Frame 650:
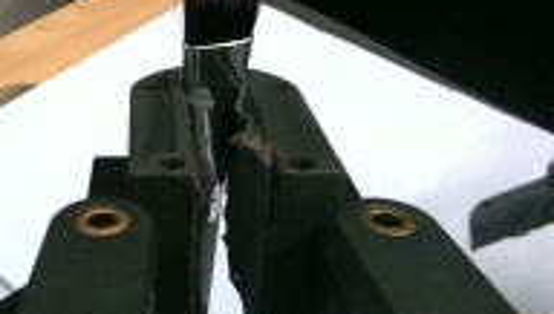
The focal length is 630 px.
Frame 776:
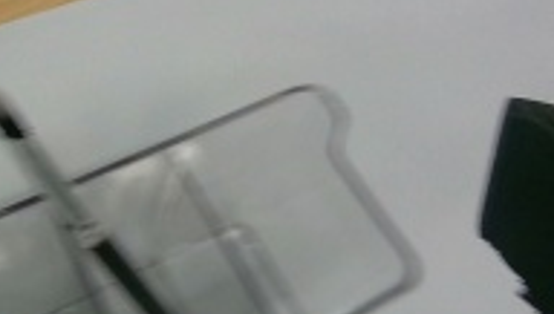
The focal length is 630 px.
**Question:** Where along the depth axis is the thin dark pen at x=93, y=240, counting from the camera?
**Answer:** 6.2in, roughly.

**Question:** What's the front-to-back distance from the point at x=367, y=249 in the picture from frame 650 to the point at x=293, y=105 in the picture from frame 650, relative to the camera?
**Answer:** Around 1.0in, I think.

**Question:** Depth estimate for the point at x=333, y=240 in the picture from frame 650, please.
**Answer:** The point at x=333, y=240 in the picture from frame 650 sits about 3.0in away.

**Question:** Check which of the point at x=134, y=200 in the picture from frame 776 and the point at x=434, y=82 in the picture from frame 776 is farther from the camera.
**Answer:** The point at x=434, y=82 in the picture from frame 776, I'd say.

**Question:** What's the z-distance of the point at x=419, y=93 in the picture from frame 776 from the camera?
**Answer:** The point at x=419, y=93 in the picture from frame 776 sits about 13.0in away.

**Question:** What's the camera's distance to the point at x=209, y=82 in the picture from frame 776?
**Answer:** I'd estimate 11.8in.

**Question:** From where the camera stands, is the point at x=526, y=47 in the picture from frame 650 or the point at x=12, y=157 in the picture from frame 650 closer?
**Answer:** It looks like the point at x=12, y=157 in the picture from frame 650 is nearer.

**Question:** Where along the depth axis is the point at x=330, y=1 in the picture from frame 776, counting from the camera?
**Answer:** Looks like 13.6in.

